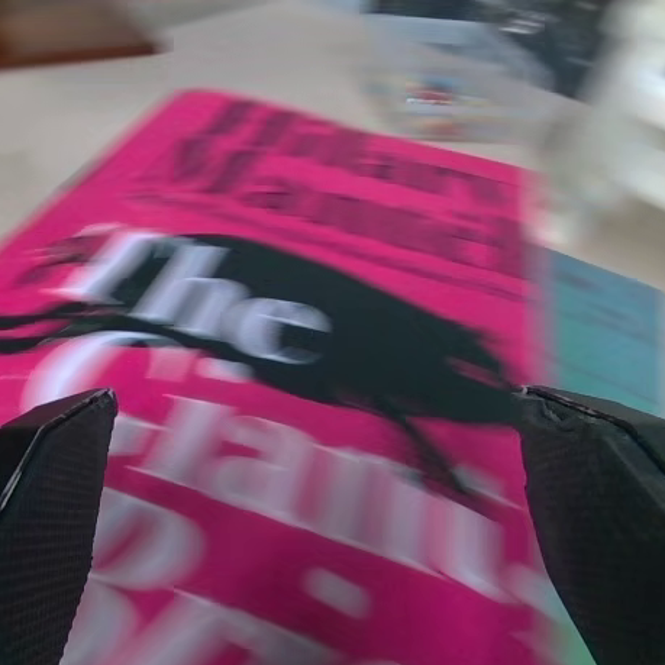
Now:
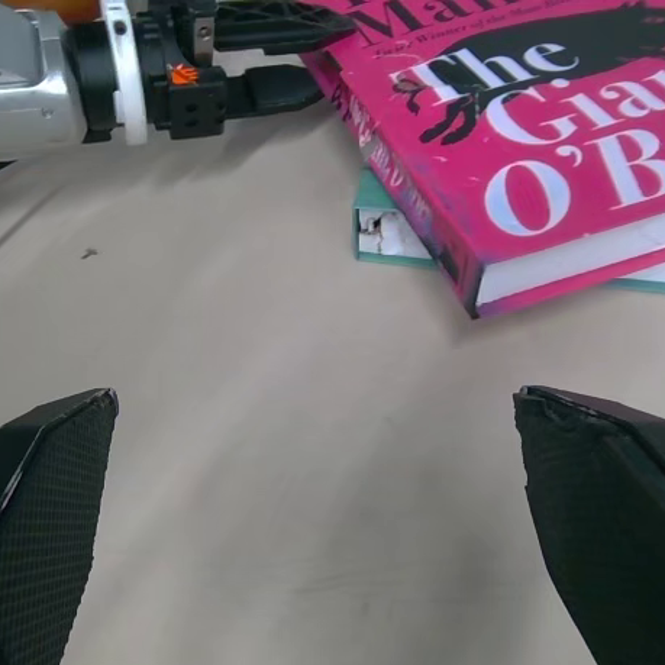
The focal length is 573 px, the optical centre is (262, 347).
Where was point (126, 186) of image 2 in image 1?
out of view
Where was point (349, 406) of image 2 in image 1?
out of view
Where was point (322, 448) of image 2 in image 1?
out of view
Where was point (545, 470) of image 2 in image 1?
on the gripper
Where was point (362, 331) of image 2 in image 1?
out of view
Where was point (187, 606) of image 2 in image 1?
out of view
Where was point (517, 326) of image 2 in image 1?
out of view
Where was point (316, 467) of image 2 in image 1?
out of view
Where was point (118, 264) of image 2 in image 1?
out of view
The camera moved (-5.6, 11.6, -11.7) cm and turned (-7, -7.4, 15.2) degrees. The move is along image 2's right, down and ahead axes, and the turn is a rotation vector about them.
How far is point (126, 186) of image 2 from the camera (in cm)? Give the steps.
In image 1: out of view, so can't triangulate
Estimated depth: about 33.0 cm
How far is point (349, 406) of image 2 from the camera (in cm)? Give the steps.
In image 1: out of view, so can't triangulate
Estimated depth: about 22.8 cm
